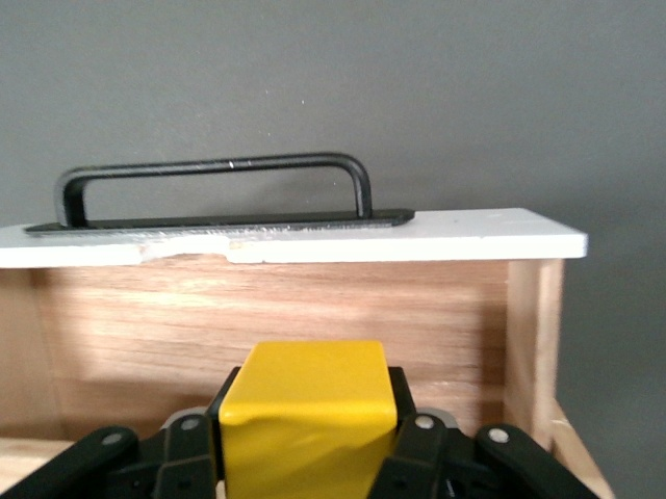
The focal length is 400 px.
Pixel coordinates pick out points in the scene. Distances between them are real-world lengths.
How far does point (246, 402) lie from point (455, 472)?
61 mm

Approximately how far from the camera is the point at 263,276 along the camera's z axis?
0.760ft

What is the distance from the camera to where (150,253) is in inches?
6.69

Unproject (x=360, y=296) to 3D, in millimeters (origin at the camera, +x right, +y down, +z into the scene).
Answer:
(14, 26, 227)

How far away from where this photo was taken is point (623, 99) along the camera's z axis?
0.984 ft

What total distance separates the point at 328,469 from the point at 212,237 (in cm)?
10.6

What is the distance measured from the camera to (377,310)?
0.227 meters

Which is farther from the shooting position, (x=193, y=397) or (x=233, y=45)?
(x=233, y=45)

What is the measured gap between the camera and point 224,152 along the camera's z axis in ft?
1.118

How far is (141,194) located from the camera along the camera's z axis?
35.8cm

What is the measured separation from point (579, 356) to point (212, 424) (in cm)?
34.4

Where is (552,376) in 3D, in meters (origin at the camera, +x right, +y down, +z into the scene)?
(0.094, 0.055, 0.174)

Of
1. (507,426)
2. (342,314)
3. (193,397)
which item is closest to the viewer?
(507,426)

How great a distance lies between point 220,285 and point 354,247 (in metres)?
0.112

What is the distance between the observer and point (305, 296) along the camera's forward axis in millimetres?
231

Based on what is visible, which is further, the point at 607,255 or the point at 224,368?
the point at 607,255

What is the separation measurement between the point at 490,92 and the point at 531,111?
35 mm

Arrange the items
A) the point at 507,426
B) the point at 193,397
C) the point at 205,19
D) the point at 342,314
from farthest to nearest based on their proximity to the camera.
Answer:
the point at 205,19 → the point at 193,397 → the point at 342,314 → the point at 507,426

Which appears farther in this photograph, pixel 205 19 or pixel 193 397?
pixel 205 19

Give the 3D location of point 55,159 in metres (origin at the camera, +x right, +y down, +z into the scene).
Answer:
(-0.252, -0.083, 0.359)

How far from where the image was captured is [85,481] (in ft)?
0.310

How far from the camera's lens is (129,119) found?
34.3cm

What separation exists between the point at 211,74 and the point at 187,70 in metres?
0.021
